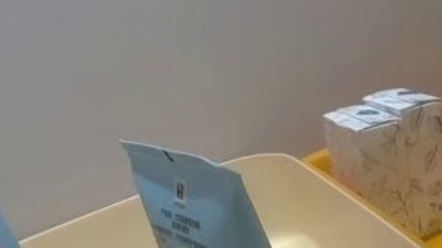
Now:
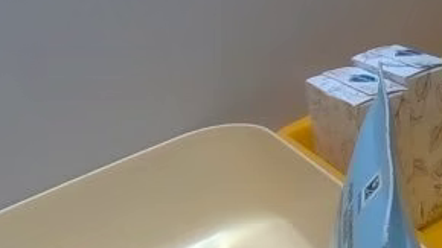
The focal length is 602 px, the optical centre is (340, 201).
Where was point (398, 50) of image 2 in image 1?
[400, 91]
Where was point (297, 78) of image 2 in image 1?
[317, 116]
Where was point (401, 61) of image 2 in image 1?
[401, 99]
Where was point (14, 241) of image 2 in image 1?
[83, 246]
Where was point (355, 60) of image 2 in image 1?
[365, 99]
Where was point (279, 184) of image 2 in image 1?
[301, 204]
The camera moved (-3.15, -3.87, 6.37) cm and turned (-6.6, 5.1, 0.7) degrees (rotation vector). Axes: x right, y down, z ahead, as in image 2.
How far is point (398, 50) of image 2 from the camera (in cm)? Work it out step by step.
Match in image 1: (400, 91)
Lens distortion: small
With the camera's turn undone = (400, 91) rotated by (6.6, -5.1, -0.7) degrees = (345, 18)
Shift in x = 345 - 398 = -53 px
Pixels from centre = 345 - 340 = 5 px
Depth = (focal length · move right - pixels from centre · move ahead) / shift = (602 · (-3.15) - 5 · 6.37) / (-53) = (-1896.3 - 31.85) / (-53) = -1928.15 / (-53) = 36.4 cm
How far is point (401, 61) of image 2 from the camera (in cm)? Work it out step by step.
Match in image 1: (401, 99)
Lens distortion: small
With the camera's turn undone = (401, 99) rotated by (6.6, -5.1, -0.7) degrees = (346, 26)
Shift in x = 346 - 401 = -55 px
Pixels from centre = 346 - 340 = 6 px
Depth = (focal length · move right - pixels from centre · move ahead) / shift = (602 · (-3.15) - 6 · 6.37) / (-55) = (-1896.3 - 38.22) / (-55) = -1934.52 / (-55) = 35.2 cm
